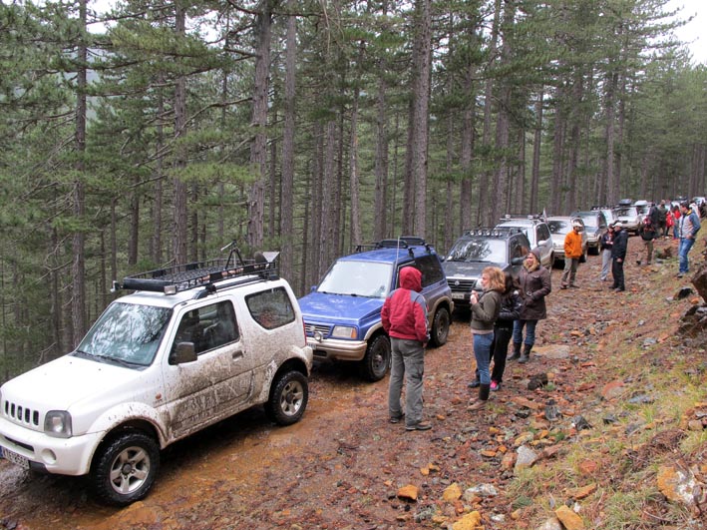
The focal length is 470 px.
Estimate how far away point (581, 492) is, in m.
3.79
